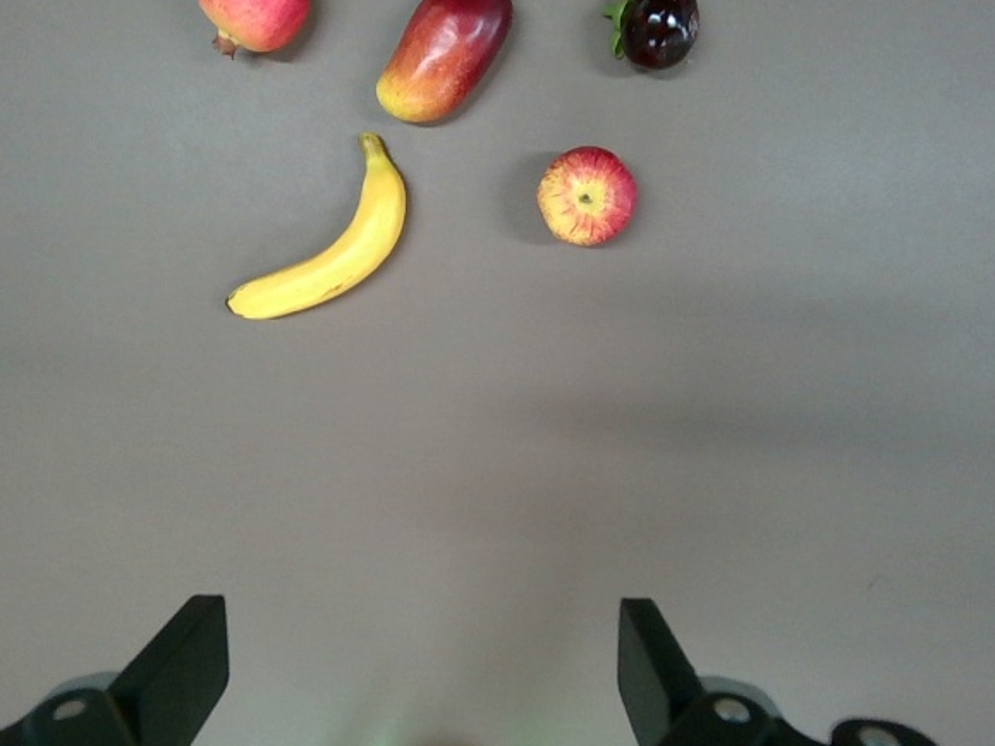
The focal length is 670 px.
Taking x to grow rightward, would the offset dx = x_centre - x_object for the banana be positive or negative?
Positive.

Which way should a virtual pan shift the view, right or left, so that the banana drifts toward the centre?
Left.

